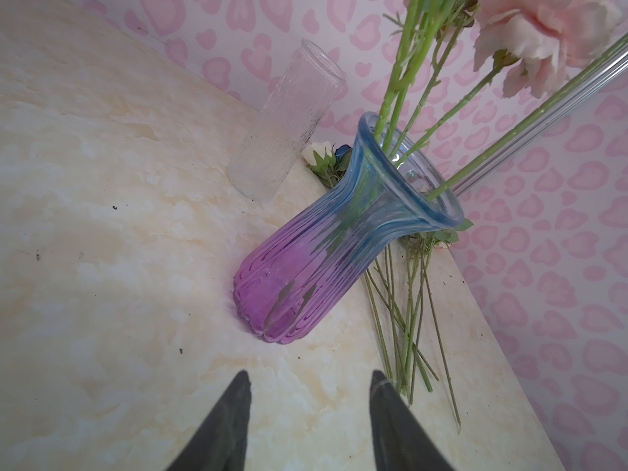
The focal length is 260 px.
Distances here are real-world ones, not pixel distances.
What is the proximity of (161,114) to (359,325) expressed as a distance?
1.361 ft

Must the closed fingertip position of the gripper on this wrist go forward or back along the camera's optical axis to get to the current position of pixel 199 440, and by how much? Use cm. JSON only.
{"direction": "back", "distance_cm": 3.0}

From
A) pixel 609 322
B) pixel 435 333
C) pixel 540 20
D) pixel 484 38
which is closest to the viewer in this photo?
pixel 540 20

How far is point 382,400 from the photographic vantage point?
0.078 meters

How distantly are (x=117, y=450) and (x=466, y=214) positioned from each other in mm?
975

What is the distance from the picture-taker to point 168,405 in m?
0.208

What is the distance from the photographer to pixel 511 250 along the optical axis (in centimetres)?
76.4

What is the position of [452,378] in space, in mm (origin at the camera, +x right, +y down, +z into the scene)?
(242, 235, 469)

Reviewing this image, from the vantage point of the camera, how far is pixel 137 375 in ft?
0.677

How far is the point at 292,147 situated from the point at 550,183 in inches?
30.19

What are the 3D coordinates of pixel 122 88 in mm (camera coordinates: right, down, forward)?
(-272, -194, 366)

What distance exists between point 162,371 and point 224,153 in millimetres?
309

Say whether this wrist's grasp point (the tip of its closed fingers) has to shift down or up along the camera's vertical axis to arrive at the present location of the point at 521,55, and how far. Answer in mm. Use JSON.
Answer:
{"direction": "up", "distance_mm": 151}

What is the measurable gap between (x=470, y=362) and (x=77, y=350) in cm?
61.9

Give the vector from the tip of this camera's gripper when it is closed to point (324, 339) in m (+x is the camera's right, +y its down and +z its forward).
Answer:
(0.016, 0.075, 0.248)

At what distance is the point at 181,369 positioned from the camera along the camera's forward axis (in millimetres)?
227

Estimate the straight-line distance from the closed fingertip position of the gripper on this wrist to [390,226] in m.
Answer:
0.121

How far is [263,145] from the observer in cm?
35.2

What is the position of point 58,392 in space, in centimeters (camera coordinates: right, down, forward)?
(-17.4, 10.0, 17.5)

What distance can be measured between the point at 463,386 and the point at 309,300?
0.411m

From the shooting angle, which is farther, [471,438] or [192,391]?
[471,438]

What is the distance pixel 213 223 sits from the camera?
336 mm

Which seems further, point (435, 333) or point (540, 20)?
point (435, 333)

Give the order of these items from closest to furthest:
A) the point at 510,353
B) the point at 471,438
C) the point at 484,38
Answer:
the point at 484,38, the point at 471,438, the point at 510,353

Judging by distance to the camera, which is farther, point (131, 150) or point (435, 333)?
point (435, 333)

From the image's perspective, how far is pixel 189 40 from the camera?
19.41 inches

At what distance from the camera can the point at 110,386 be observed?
0.193m
